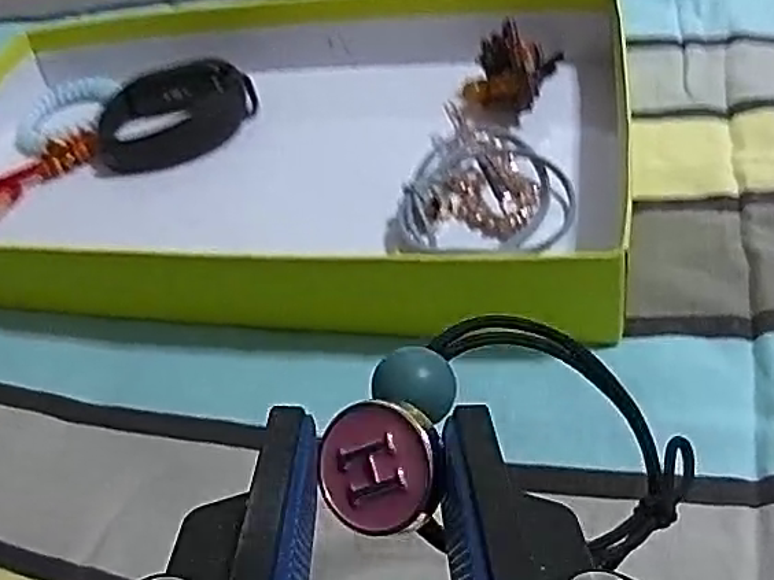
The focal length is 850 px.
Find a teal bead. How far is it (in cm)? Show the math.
Pixel: (411, 376)
Edge pixels: (379, 363), (456, 396)
Apparent size = √((456 − 379)² + (396 − 363)²) = 84 px
Real size ≈ 1.3 cm
Depth = focal length × real size / apparent size = 850 × 1.3 / 84 = 13.2 cm
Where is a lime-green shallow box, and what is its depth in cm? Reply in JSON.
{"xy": [257, 202], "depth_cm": 29.6}
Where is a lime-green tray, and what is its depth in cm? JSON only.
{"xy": [578, 288], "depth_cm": 21.0}
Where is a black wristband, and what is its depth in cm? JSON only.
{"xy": [212, 98], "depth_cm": 32.1}
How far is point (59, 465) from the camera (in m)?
0.224
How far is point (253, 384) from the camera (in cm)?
23.6
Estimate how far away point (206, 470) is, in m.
0.215
